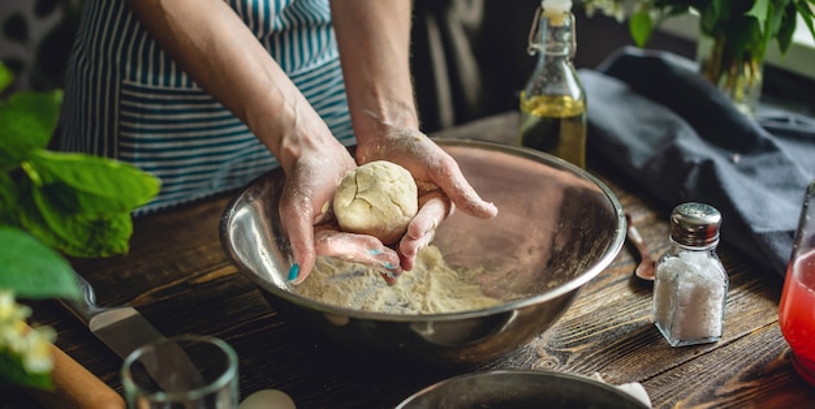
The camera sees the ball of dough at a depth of 105 centimeters.
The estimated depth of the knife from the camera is 99 centimeters.
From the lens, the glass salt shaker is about 100 centimeters away.
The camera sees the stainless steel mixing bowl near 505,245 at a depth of 114 centimeters.
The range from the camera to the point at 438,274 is 112 centimeters.
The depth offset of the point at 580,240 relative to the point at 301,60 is -28 centimeters.
